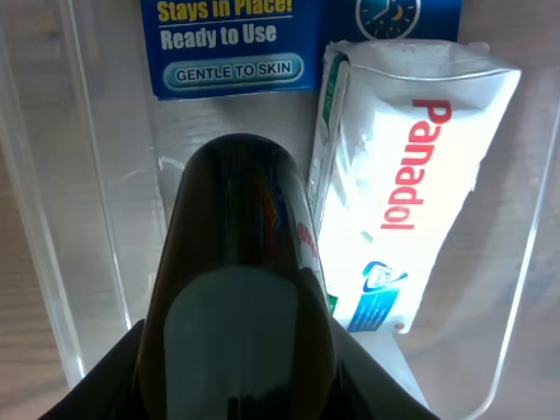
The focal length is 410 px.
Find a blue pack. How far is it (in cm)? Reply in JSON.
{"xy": [243, 19], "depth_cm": 12.9}
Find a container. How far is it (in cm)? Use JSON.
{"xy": [514, 345], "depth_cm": 21.8}
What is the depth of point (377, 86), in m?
0.11
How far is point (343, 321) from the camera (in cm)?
17.1
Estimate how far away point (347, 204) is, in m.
0.13
